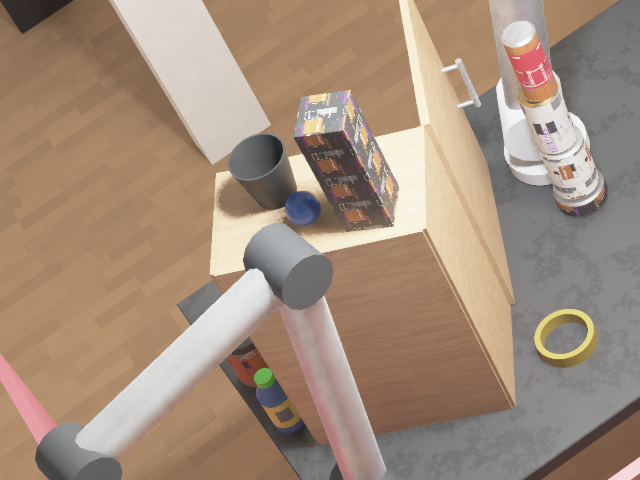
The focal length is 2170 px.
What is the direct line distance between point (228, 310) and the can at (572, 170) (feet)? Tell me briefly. Best guess: 2.6 feet.
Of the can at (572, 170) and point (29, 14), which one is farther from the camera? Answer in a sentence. Point (29, 14) sits farther back.
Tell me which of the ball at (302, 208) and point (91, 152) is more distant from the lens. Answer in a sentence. Point (91, 152) is farther.
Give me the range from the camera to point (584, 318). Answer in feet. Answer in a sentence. The depth is 11.0 feet.
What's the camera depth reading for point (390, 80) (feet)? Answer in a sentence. It's about 16.6 feet away.
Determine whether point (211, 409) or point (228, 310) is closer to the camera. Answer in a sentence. Point (228, 310) is the nearer one.
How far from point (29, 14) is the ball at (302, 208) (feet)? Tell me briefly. Roughly 9.0 feet in a straight line.
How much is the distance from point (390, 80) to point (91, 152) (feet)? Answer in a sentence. The distance is about 2.5 feet.
